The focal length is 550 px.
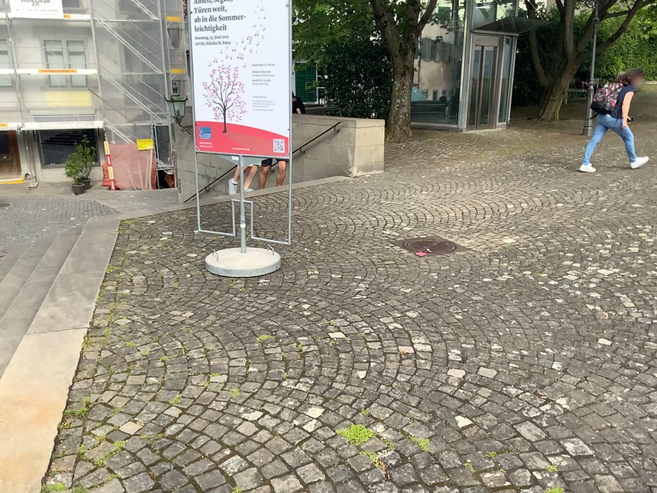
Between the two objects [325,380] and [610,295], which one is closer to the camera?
[325,380]

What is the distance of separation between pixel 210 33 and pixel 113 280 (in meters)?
2.08

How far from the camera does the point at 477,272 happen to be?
4.42 meters

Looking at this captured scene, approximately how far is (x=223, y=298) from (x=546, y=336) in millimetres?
2169

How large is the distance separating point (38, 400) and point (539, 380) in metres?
2.47

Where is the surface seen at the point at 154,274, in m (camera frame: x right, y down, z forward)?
(-1.35, 0.22, 4.34)

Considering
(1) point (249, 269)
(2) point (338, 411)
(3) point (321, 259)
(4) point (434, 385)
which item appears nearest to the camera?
(2) point (338, 411)

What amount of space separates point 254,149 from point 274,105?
0.40m

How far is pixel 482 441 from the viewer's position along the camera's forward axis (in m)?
2.33

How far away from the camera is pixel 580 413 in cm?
254

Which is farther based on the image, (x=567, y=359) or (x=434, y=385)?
(x=567, y=359)

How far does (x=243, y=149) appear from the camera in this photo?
4410mm

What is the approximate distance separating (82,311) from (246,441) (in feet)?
6.08

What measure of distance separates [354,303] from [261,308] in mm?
651

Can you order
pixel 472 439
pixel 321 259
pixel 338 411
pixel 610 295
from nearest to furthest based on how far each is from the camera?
pixel 472 439, pixel 338 411, pixel 610 295, pixel 321 259

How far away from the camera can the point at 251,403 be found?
8.51 ft

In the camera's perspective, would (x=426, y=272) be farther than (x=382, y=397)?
Yes

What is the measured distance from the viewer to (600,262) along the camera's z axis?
4520 mm

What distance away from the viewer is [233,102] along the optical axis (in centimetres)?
439

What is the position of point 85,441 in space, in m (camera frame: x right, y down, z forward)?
(-1.00, 0.81, 2.28)

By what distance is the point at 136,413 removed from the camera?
8.16ft

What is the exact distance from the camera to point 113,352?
10.0 ft

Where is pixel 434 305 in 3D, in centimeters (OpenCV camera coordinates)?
(78, 41, 382)
